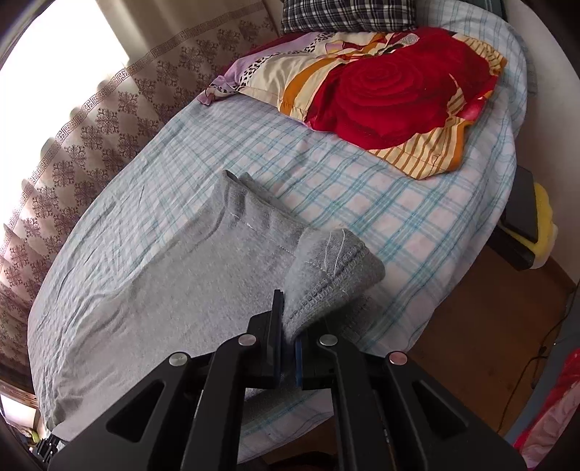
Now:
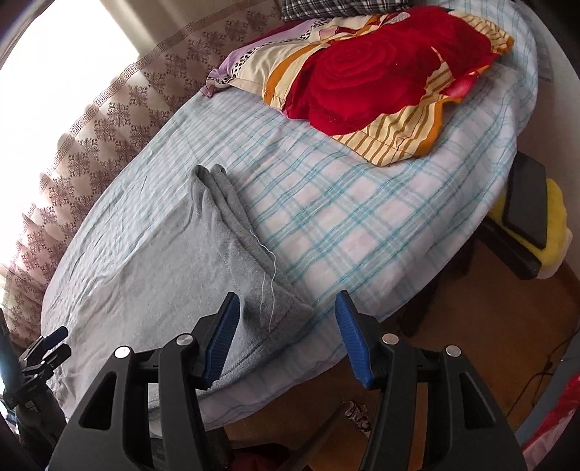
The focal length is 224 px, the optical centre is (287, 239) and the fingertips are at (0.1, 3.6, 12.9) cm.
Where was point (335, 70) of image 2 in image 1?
[367, 88]
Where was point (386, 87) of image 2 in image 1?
[420, 109]
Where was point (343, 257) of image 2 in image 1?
[410, 258]
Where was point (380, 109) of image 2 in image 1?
[415, 129]
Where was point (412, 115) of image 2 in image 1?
[440, 135]
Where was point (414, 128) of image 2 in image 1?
[442, 147]
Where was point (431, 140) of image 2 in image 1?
[458, 157]
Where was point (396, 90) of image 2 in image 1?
[428, 113]
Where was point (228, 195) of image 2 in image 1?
[270, 200]
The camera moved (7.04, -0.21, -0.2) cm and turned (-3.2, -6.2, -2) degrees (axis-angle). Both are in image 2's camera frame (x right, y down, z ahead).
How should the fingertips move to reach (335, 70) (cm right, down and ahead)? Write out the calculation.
Same point in image 1: (367, 88)
Lens distortion: too large to triangulate
Depth ≈ 19.2 cm
Right of the camera ≈ 5.4 cm
Down from the camera ≈ -18.8 cm
Offset = (right, down, depth) - fingertips = (5.4, -18.8, 19.2) - (0.1, 3.6, 12.9) = (5.3, -22.4, 6.3) cm
Would the fingertips close on that exact spot? no
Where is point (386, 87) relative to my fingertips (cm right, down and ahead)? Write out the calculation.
Same point in image 1: (420, 109)
Lens distortion: too large to triangulate
Depth ≈ 15.4 cm
Right of the camera ≈ 9.1 cm
Down from the camera ≈ -13.9 cm
Offset = (right, down, depth) - fingertips = (9.1, -13.9, 15.4) - (0.1, 3.6, 12.9) = (9.0, -17.5, 2.5) cm
Would the fingertips close on that exact spot? no
